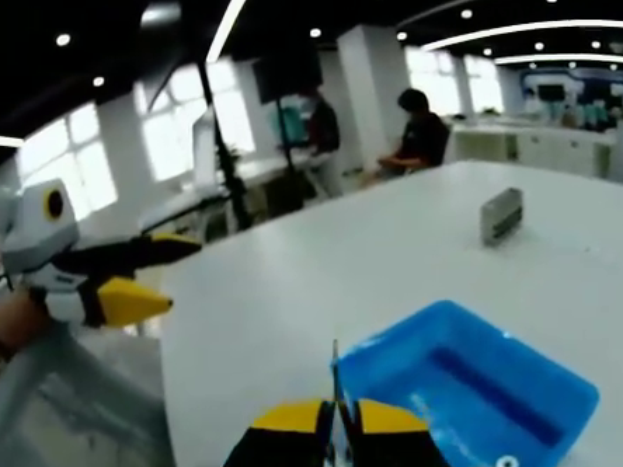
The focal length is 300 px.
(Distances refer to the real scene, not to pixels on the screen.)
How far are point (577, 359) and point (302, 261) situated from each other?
17.39 inches

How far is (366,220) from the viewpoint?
652 millimetres

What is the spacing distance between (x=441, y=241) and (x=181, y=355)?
1.432 feet

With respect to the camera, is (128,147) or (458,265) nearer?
(458,265)

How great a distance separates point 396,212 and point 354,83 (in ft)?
12.772

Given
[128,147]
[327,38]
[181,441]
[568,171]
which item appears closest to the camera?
[181,441]

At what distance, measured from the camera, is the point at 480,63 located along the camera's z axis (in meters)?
5.060

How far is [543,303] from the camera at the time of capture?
0.261m

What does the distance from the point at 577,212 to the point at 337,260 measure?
0.527 meters

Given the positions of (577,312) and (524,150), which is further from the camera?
(524,150)

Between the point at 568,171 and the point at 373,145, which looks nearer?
the point at 568,171

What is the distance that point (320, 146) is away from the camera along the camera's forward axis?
245.7cm

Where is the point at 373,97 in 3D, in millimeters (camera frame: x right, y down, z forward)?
(812, -1870, 3697)

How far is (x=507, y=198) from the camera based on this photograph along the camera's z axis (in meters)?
0.410

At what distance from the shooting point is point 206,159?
0.846 metres

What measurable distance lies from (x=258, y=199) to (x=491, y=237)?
2.535m

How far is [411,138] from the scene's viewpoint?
2033mm

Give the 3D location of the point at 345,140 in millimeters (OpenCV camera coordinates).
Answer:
(540, -1518, 4681)

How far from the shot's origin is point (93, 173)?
328.9 cm

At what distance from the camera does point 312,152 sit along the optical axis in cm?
247.7

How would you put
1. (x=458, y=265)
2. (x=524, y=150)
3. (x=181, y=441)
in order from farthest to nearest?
(x=524, y=150), (x=458, y=265), (x=181, y=441)

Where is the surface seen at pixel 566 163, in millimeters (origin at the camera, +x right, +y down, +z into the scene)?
(2025, -626, 1702)

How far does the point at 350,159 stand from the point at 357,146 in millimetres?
248
